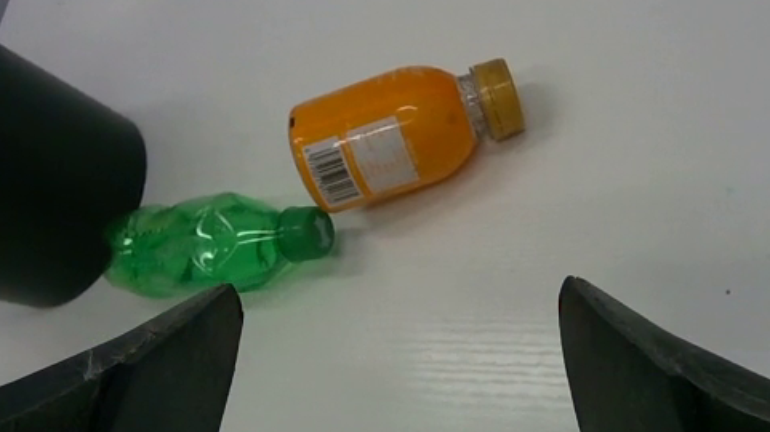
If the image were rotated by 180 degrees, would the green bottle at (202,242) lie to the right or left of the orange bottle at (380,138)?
right
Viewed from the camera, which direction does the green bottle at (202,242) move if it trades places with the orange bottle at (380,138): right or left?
right
